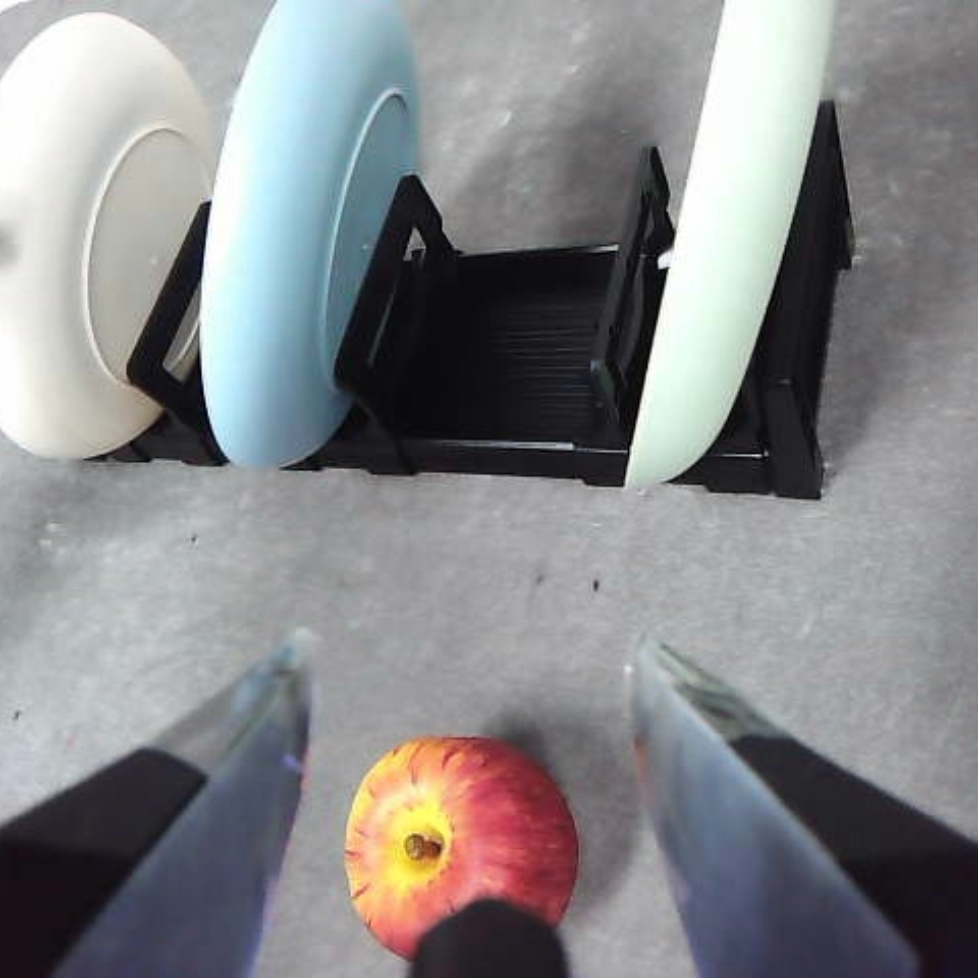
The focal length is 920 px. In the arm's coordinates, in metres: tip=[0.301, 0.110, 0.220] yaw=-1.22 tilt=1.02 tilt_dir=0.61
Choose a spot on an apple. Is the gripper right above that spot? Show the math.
Apple: at (461, 836)
Going straight down, the gripper lands at: (713, 910)
Gap right in the image ≈ -0.061 m
Gap up in the image ≈ 0.014 m
Image right, in the arm's axes = (cos(yaw), sin(yaw)) = (cos(-1.22), sin(-1.22)) = (0.344, -0.939)
Image up, in the arm's axes = (-sin(yaw), cos(yaw)) = (0.939, 0.344)
Move = gap right × image right + gap up × image up = -0.061 × (0.344, -0.939) + 0.014 × (0.939, 0.344) = (-0.008, 0.062) m
New position = tip + move = (0.301, 0.110) + (-0.008, 0.062) = (0.293, 0.172) m
Distance to move = √((-0.008)² + 0.062²) = 0.063 m
Lined up (within 0.02 m)? 0.063 ≥ 0.02, so no
